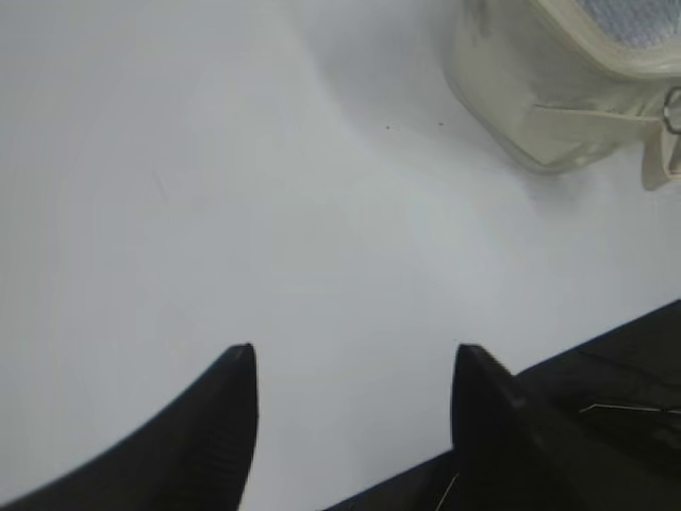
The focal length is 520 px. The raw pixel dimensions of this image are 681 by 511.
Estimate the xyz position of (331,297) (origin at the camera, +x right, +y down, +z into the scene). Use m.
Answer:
(-0.006, 0.042, 0.372)

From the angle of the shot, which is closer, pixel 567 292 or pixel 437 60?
pixel 567 292

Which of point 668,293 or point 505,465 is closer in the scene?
point 505,465

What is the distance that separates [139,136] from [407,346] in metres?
0.27

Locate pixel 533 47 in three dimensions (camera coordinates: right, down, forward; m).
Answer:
(0.109, -0.108, 0.299)

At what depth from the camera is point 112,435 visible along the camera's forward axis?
34.6 centimetres

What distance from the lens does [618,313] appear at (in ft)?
1.17

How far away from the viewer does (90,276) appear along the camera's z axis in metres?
0.39

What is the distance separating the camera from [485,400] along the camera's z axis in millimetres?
93

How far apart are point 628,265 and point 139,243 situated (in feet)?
1.16

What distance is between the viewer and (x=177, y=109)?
17.24 inches

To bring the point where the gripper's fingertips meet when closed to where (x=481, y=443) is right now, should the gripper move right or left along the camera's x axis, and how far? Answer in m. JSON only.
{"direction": "right", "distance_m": 0.023}

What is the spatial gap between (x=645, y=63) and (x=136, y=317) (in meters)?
0.35

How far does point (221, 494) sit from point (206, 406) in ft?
0.06

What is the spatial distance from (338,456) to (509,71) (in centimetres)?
26.6

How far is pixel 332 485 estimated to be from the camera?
0.33m

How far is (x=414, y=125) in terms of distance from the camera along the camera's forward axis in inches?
16.50

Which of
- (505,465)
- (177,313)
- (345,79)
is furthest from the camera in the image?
(345,79)

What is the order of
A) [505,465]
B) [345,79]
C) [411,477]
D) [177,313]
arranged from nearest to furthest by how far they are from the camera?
[505,465] < [411,477] < [177,313] < [345,79]

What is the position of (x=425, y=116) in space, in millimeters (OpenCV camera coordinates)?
(68, -98, 421)

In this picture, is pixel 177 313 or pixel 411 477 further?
pixel 177 313

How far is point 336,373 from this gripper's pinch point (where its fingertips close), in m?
0.24

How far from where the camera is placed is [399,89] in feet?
1.42

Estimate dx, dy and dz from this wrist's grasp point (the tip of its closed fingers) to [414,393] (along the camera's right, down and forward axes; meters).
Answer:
(0.046, 0.067, 0.225)

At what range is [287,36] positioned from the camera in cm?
45.8

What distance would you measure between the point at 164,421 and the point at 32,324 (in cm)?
35.1

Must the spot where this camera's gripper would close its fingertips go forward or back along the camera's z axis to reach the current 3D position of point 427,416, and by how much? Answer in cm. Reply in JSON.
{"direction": "forward", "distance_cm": 22.0}
